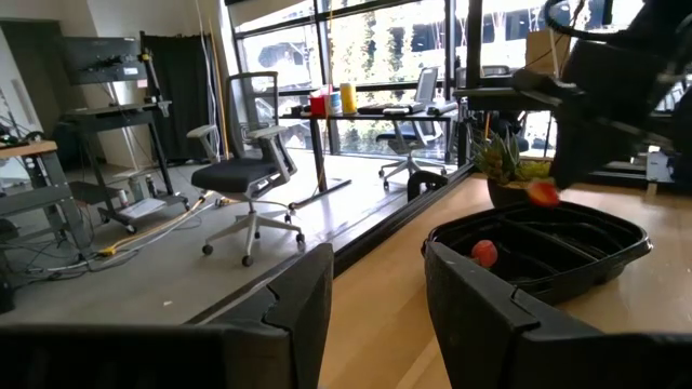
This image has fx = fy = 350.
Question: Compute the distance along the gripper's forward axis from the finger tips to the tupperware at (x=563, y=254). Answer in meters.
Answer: 0.25 m

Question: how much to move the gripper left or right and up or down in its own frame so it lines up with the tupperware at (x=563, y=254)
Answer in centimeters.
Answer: right 23 cm, down 14 cm

